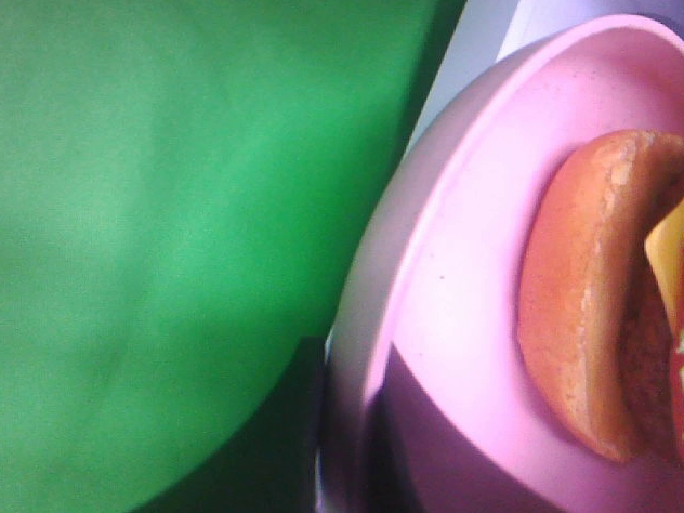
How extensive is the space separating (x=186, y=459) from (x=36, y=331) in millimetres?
72

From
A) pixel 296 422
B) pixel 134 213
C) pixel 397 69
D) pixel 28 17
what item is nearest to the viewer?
pixel 296 422

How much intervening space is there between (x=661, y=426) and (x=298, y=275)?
0.125 metres

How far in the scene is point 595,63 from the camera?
145mm

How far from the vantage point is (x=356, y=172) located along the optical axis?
20.5 cm

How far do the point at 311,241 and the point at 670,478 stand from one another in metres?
0.150

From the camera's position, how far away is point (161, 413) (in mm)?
186

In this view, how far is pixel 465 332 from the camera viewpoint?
6.03 inches

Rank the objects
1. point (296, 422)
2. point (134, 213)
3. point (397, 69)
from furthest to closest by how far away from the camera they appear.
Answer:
point (397, 69)
point (134, 213)
point (296, 422)

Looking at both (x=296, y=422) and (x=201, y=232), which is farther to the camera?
(x=201, y=232)

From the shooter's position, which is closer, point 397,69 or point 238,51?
point 238,51

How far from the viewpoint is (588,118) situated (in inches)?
6.22

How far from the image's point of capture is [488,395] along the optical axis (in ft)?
0.532

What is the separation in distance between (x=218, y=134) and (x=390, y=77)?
0.234 ft

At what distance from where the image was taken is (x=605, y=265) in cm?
15.0

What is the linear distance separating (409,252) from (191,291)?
0.355ft

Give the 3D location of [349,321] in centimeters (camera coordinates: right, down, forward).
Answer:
(0.1, 1.2, 10.1)

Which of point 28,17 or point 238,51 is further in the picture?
point 238,51

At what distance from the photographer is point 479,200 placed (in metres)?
0.147

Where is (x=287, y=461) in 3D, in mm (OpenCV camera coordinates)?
(-7, 26, 71)

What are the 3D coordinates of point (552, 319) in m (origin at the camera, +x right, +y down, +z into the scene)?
(0.061, 0.018, 0.158)

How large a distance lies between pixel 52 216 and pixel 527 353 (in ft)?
0.471

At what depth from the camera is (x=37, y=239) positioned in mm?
151
